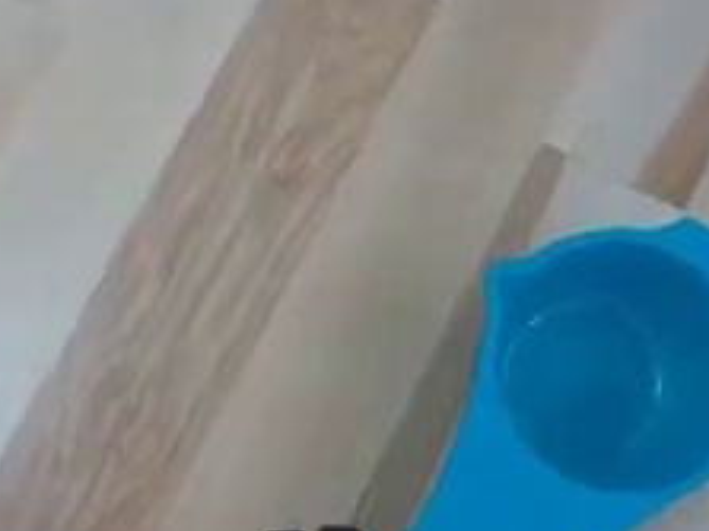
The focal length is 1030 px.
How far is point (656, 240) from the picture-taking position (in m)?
0.27

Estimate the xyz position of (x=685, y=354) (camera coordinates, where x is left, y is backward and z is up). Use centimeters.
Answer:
(-8.3, -27.6, -2.4)

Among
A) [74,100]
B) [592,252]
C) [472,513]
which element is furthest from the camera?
[74,100]

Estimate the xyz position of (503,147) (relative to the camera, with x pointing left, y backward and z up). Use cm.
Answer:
(-4.1, -30.6, 3.2)

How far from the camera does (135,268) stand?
285mm

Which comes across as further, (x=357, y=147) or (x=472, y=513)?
(x=357, y=147)

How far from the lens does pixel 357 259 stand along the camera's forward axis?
29.3 centimetres

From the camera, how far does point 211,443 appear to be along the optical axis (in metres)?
0.28

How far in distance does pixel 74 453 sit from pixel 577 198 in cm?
15.7

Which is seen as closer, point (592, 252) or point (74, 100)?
point (592, 252)

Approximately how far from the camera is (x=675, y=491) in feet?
0.82

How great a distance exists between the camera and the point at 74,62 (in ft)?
0.98

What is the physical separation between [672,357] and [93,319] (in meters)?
0.15

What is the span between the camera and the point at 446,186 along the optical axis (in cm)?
30.1

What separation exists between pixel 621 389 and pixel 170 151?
0.460ft

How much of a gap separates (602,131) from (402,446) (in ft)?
0.35

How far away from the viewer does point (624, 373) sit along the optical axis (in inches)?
11.25

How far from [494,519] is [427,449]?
0.130 ft

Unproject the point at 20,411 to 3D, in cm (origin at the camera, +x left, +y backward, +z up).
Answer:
(9.1, -27.1, -4.0)

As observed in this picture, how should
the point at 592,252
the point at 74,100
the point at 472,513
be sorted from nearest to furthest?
the point at 472,513
the point at 592,252
the point at 74,100

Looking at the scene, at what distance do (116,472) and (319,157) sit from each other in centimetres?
10.5

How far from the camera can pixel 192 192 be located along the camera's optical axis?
0.29m

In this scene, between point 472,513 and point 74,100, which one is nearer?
point 472,513
